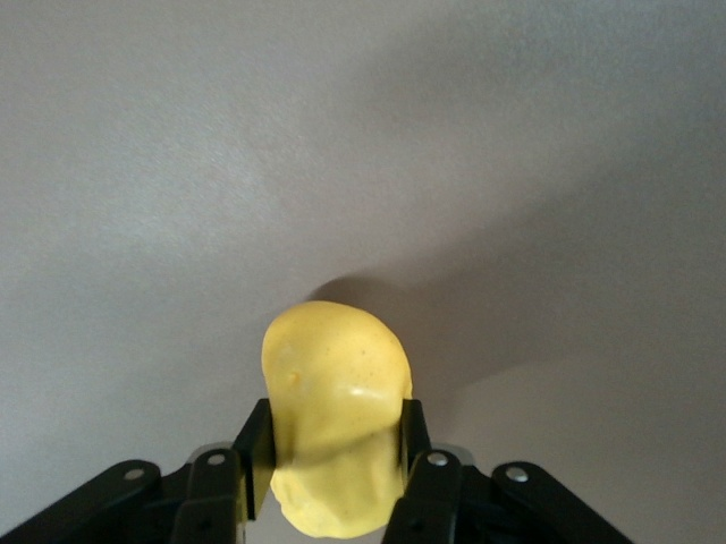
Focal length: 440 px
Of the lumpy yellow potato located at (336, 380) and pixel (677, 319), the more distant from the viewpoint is pixel (677, 319).
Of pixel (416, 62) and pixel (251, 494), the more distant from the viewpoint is pixel (416, 62).
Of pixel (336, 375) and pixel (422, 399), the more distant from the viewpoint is pixel (422, 399).
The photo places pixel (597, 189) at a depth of 16.0 cm.
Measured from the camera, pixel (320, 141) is 16.4 cm away.
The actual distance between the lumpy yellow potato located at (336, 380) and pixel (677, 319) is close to 13.7 cm.
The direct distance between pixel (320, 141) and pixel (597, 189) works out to 10.3 cm.
